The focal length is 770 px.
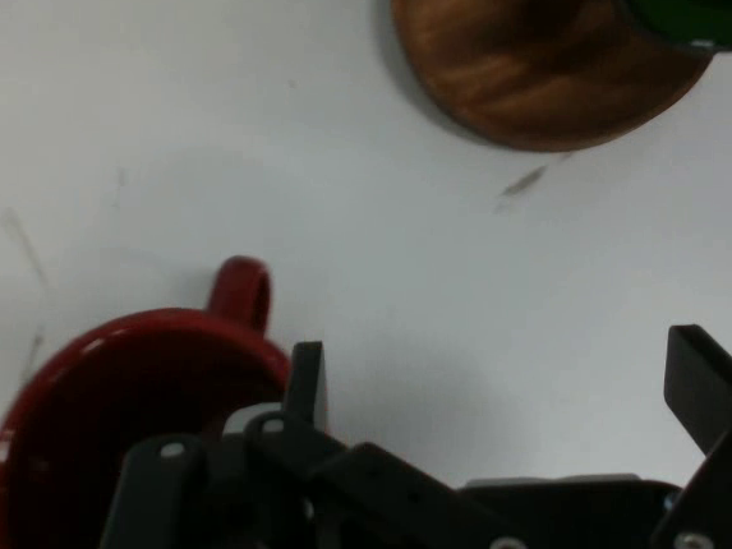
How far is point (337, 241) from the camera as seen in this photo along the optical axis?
1.085 feet

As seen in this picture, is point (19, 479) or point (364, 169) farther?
point (364, 169)

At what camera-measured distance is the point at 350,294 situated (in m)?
0.325

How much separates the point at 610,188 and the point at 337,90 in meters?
0.128

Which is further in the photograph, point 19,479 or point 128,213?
point 128,213

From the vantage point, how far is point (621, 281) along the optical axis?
0.327 metres

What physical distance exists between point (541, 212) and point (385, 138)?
0.248 ft

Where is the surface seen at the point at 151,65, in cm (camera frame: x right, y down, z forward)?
(-9.7, -9.4, 35.0)

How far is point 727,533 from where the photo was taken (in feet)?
0.314

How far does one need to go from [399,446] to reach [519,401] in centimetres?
5.2

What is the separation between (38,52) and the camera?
13.82 inches

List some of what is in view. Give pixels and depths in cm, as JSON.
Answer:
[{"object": "red mug", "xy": [97, 436], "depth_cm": 26.6}]

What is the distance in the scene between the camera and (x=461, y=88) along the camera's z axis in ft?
1.113

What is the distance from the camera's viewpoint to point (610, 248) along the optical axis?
33.1cm

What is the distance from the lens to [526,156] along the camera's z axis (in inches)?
13.45

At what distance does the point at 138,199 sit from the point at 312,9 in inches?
4.67

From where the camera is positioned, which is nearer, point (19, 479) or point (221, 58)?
point (19, 479)

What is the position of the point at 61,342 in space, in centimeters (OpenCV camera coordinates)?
(-12.6, 2.8, 32.2)
